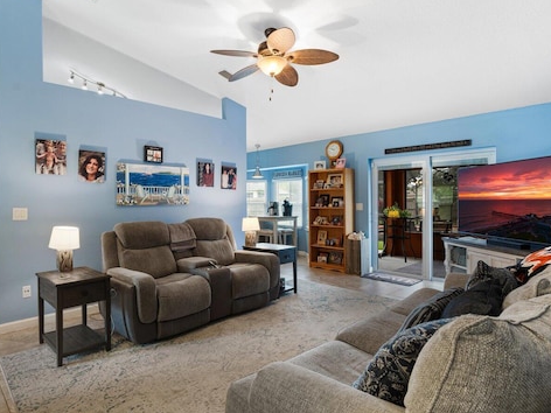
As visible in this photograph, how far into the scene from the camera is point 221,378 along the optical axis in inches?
94.1

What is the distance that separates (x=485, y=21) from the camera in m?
2.94

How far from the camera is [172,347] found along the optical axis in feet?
9.33

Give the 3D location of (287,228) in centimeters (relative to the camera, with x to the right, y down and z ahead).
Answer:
(23, 45, 731)

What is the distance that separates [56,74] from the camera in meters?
4.58

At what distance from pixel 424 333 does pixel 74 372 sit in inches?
95.8

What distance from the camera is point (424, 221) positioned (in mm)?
5390

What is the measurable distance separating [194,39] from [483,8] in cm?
273

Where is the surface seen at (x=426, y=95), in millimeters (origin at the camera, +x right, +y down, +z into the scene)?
(1841, -1379, 4370)

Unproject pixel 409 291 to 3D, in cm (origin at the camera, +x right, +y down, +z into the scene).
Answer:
(180, 115, 488)

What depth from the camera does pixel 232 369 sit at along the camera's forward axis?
2526mm

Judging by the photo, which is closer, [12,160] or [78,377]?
[78,377]

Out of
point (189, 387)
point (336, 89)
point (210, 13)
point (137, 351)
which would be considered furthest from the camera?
point (336, 89)

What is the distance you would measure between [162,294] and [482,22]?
11.6 ft

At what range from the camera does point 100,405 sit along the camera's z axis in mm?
2031

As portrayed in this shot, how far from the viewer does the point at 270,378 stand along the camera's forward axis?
123 cm

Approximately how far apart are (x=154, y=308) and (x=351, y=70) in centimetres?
333

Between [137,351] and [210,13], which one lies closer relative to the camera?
[137,351]

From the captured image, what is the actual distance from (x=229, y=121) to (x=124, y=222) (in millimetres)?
2202

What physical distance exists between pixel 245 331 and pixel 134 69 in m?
3.72

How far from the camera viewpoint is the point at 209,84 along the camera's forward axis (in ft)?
15.7

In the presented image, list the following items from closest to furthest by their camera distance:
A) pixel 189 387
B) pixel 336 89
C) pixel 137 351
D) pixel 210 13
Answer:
pixel 189 387 < pixel 137 351 < pixel 210 13 < pixel 336 89
